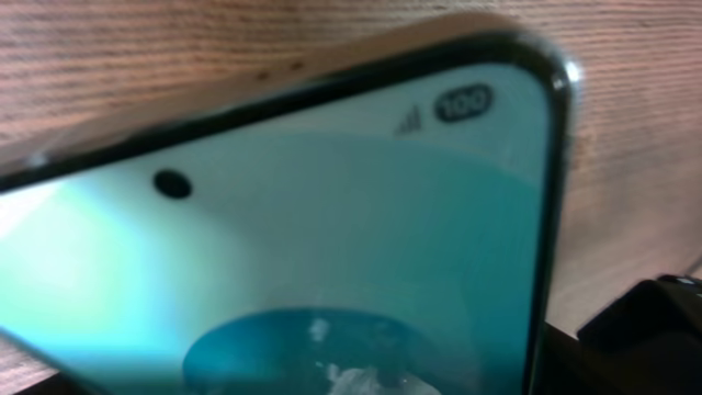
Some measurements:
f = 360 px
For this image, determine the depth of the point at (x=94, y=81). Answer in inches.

2.8 inches

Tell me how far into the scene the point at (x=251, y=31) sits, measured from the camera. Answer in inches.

3.1 inches

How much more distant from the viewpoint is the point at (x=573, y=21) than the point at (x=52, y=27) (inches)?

2.3 inches

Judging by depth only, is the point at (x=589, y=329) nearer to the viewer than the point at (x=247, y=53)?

no

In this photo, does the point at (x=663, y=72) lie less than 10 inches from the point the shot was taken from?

yes

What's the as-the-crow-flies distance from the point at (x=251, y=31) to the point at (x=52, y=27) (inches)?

1.4 inches

